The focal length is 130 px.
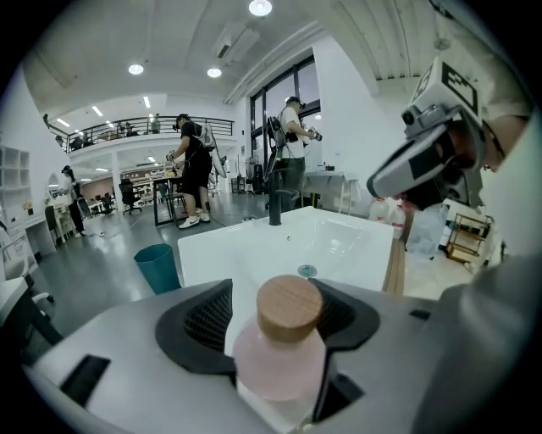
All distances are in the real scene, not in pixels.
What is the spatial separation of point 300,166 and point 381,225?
4.526 ft

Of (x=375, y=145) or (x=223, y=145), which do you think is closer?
(x=375, y=145)

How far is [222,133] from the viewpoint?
5538mm

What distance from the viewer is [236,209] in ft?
9.083

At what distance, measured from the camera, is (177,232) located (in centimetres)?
158.7

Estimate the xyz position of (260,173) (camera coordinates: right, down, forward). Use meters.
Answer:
(-0.417, -1.711, 4.894)

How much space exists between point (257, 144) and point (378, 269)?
19.742 feet

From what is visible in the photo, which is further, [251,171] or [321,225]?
[251,171]

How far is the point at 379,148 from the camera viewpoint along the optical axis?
183.8 cm

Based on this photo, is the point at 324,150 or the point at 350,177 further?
the point at 324,150

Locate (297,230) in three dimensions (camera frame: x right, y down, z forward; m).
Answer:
(0.096, 0.052, 0.452)

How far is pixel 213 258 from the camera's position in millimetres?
275

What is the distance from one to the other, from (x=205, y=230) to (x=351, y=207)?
9.478 ft

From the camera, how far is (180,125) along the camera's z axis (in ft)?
4.623

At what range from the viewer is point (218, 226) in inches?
71.45

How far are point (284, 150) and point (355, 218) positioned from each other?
1.342 m

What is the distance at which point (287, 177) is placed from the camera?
1662 mm
